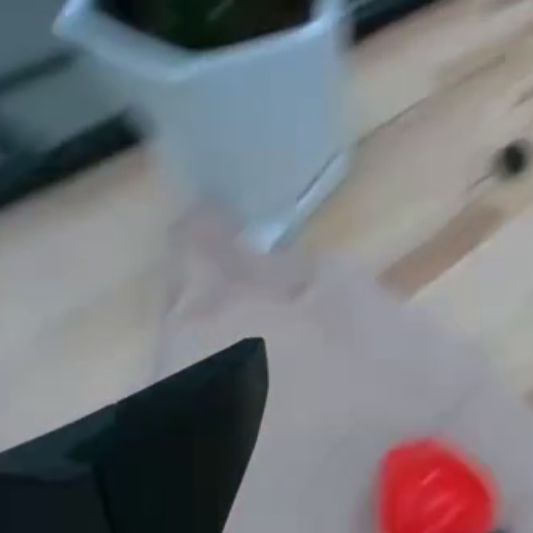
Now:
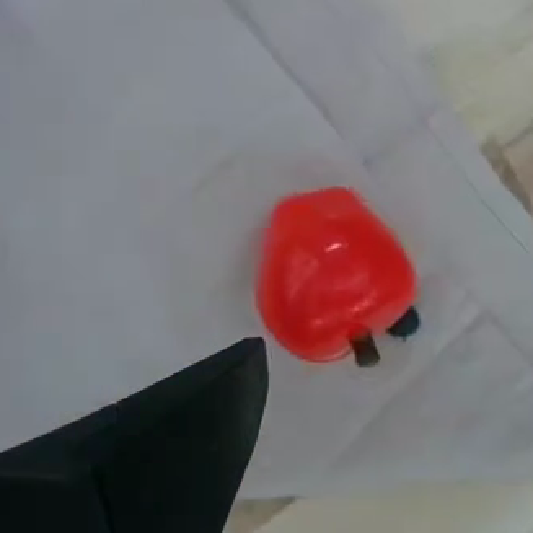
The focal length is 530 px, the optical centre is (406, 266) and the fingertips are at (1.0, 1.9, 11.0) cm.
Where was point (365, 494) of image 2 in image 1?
out of view
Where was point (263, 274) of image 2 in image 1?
[380, 509]
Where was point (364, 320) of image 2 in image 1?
[459, 528]
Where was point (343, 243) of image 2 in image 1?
[433, 473]
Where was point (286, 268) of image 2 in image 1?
[395, 501]
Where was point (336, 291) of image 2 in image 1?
[433, 507]
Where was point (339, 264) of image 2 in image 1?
[433, 489]
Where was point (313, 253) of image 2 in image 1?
[413, 486]
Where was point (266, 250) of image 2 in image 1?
[379, 491]
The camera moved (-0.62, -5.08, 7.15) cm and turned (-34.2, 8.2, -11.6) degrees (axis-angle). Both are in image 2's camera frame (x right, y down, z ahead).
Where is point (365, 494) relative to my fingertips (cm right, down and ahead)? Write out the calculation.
In image 1: out of view, so can't triangulate
Estimated depth: about 23.3 cm
Right of the camera = (x - centre x) * depth / focal length = (365 - 406) * 23.3 / 530 = -1.8 cm
Down from the camera = (y - centre y) * depth / focal length = (494 - 266) * 23.3 / 530 = 10.0 cm
From the fingertips = (right, down, depth) - fingertips = (-1.8, 10.0, 23.3) - (1.0, 1.9, 11.0) = (-2.8, 8.1, 12.3) cm
Between the fingers? no
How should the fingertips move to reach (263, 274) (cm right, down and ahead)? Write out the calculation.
In image 1: (380, 509)
Lens distortion: small
Corrected for the turn = (380, 509) rotated by (34.2, -8.2, 11.6) degrees = (292, 162)
Shift in y = 162 - 274 = -112 px
Pixels from centre = 162 - 266 = -104 px
Depth = (focal length * move down - pixels from centre * move ahead) / shift = (530 * (-5.08) - (-104) * 7.15) / (-112) = (-2692.4 - (-743.6)) / (-112) = -1948.8 / (-112) = 17.4 cm
Right of the camera = (x - centre x) * depth / focal length = (263 - 406) * 17.4 / 530 = -4.7 cm
Down from the camera = (y - centre y) * depth / focal length = (274 - 266) * 17.4 / 530 = 0.3 cm
From the fingertips = (right, down, depth) - fingertips = (-4.7, 0.3, 17.4) - (1.0, 1.9, 11.0) = (-5.7, -1.6, 6.4) cm
Between the fingers? no
